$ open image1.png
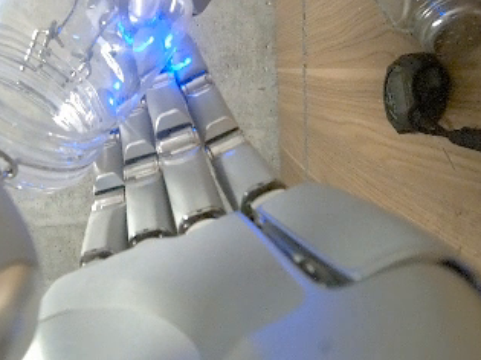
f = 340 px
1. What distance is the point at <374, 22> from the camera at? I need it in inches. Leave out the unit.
16.4
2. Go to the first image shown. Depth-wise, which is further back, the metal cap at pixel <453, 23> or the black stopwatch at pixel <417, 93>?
black stopwatch
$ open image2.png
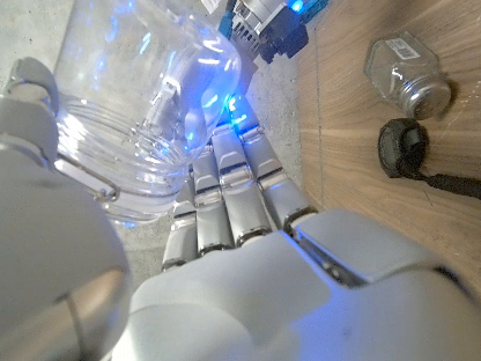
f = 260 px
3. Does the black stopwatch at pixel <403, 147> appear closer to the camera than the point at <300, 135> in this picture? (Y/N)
Y.
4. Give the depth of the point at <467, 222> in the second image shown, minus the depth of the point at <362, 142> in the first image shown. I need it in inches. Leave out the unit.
-8.8
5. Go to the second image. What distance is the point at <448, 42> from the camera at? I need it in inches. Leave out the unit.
10.2
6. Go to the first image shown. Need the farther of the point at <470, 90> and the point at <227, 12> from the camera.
point at <227, 12>
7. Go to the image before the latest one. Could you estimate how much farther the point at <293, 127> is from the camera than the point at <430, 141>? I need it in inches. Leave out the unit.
17.3
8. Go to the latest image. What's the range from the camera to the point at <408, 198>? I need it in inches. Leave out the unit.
13.3
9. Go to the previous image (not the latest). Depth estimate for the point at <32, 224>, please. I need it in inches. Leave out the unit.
35.4
